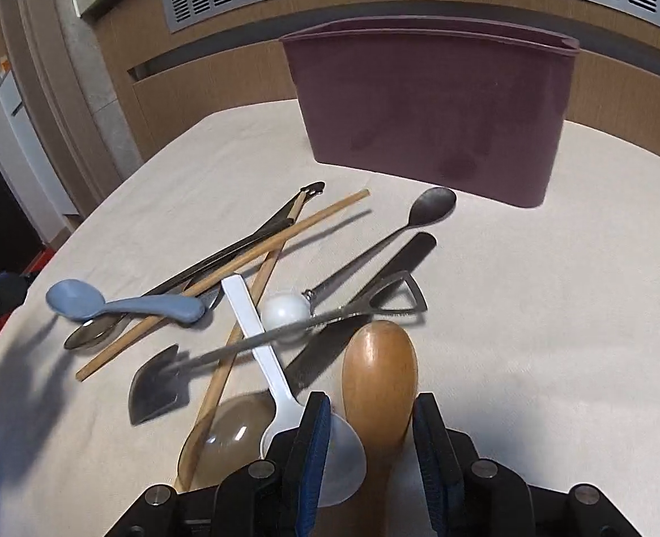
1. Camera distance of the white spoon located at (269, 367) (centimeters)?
14.1
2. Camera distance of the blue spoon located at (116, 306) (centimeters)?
19.0
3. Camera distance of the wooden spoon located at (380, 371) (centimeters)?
11.8
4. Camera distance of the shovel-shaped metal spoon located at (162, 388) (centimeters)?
14.8
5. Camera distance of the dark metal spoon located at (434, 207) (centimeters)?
20.2
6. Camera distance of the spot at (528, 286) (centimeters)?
15.0
